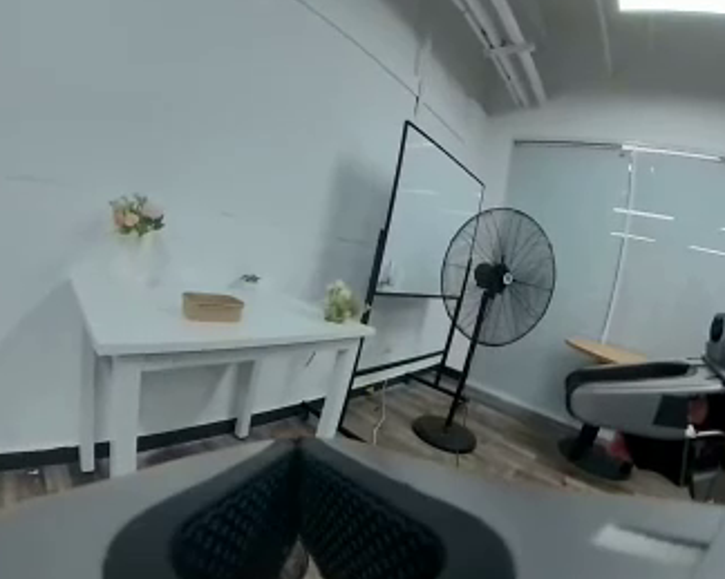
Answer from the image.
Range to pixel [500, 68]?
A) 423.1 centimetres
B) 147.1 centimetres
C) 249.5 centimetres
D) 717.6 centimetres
C

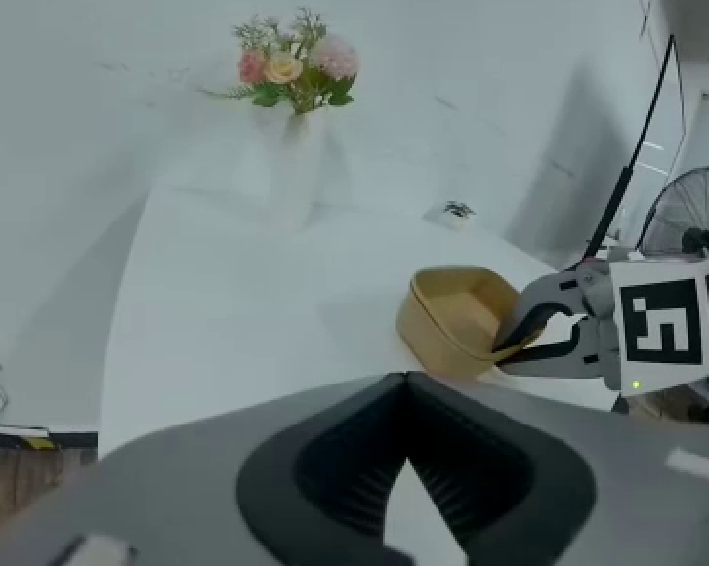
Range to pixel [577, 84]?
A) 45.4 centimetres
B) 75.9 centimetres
B

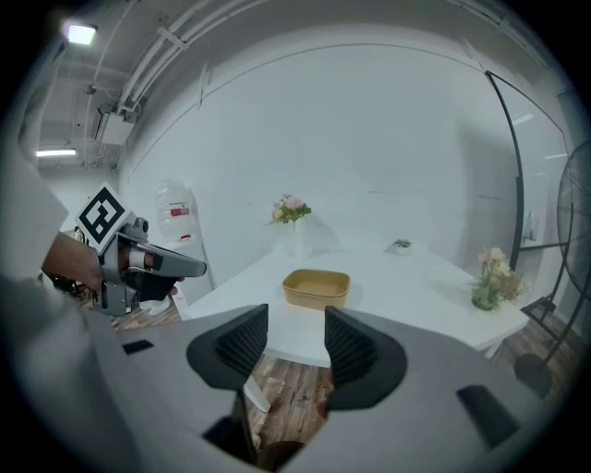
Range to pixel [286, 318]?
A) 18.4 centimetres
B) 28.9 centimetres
B

